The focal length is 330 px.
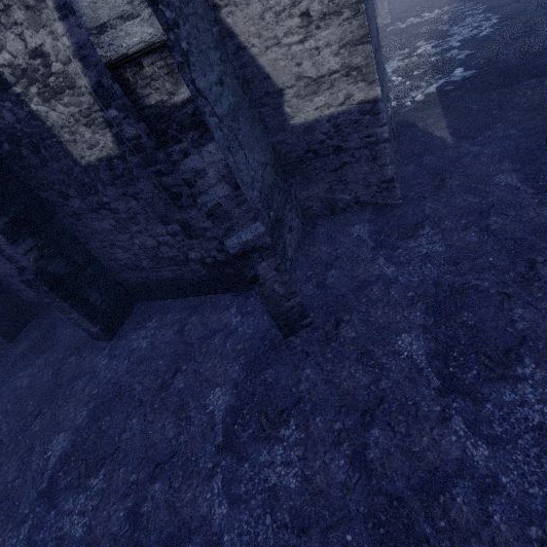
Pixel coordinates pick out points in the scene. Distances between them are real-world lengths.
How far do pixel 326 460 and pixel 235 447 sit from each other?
141 cm

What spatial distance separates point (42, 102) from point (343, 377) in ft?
21.5

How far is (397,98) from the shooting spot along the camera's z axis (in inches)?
471

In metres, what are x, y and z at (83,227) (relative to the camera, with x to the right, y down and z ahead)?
(-4.14, -1.03, 7.45)

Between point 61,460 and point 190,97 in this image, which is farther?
point 61,460

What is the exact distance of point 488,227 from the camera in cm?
608

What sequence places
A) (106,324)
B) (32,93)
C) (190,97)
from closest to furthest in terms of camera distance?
(190,97), (32,93), (106,324)

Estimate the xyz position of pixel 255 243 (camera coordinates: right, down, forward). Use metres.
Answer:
(-0.25, -0.45, 4.82)

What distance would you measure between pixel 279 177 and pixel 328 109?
5.87ft

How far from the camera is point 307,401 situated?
5119mm

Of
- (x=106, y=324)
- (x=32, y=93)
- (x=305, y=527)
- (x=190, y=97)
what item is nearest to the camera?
(x=190, y=97)

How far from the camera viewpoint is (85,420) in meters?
6.77

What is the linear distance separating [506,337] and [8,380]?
11.0 metres

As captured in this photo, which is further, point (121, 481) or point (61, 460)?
point (61, 460)

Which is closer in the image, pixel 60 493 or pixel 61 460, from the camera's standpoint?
pixel 60 493

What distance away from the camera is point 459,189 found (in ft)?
23.7

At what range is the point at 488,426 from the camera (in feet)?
12.9

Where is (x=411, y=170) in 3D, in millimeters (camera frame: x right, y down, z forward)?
(3771, -2812, 8570)

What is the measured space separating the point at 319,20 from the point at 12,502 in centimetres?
985

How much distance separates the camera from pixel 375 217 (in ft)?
25.3

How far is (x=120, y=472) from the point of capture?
5.60 m

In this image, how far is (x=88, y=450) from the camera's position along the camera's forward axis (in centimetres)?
619

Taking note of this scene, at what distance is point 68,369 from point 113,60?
736 cm
